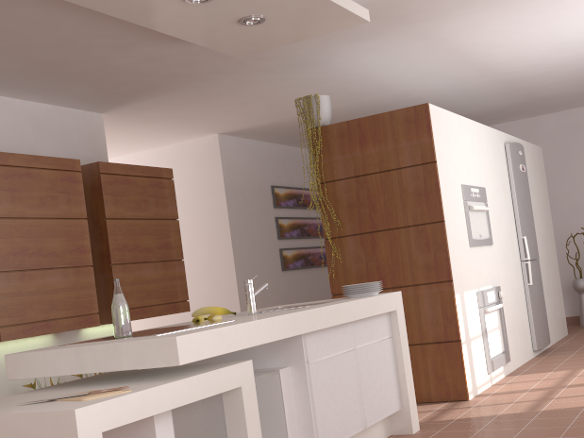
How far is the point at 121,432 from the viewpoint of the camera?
2976 millimetres

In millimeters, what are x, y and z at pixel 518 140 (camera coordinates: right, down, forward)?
(2143, -745, 7883)

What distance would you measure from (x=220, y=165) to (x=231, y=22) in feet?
12.9

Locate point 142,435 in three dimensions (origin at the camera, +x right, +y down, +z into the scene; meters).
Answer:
(-0.52, 0.76, 2.93)

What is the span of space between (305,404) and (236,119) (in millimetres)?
4496

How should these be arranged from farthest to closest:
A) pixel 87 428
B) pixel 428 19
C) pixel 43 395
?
1. pixel 428 19
2. pixel 43 395
3. pixel 87 428

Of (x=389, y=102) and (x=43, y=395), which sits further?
(x=389, y=102)

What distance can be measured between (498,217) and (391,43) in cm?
182

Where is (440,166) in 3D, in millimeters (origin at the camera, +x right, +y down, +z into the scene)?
(1001, -353, 5635)

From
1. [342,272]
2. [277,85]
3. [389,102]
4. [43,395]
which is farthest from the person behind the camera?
[389,102]

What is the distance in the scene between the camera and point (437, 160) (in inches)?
221

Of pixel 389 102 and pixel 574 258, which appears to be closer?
pixel 389 102

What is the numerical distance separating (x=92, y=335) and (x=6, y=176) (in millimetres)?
1558

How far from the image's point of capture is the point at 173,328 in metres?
3.46

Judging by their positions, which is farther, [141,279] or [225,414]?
[141,279]

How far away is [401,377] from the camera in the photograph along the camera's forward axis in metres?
4.64

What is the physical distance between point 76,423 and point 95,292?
363cm

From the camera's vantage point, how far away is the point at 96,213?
6261mm

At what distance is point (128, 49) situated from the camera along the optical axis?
529cm

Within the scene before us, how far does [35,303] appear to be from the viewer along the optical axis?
18.0 feet

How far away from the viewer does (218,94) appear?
267 inches

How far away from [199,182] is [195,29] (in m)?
4.01

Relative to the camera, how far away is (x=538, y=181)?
8426 mm
